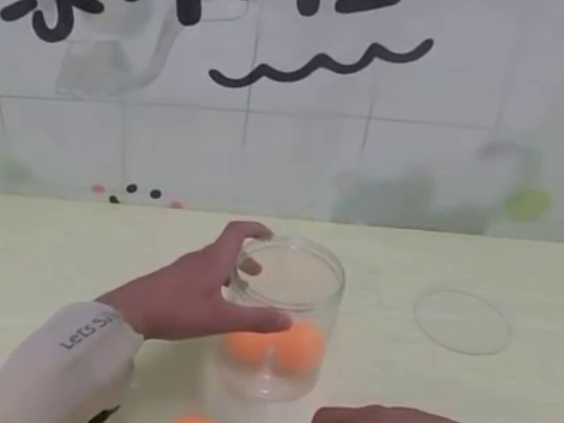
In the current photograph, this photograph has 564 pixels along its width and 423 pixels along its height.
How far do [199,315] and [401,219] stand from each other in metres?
0.363

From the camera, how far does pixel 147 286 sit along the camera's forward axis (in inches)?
17.77

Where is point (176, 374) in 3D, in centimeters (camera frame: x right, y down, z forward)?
(-8.4, 14.3, 54.3)

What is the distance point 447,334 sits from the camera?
2.056 feet

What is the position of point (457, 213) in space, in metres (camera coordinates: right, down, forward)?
(0.183, 0.001, 0.741)

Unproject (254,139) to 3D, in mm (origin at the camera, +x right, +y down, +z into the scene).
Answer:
(-28, -80, 673)

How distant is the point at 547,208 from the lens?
73.4cm

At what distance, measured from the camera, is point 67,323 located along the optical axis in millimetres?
379

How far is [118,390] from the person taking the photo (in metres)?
0.401

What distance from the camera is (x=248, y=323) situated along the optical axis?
1.496 ft

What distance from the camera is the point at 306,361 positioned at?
550 millimetres

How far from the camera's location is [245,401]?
0.538 meters

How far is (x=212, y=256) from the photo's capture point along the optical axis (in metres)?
0.483
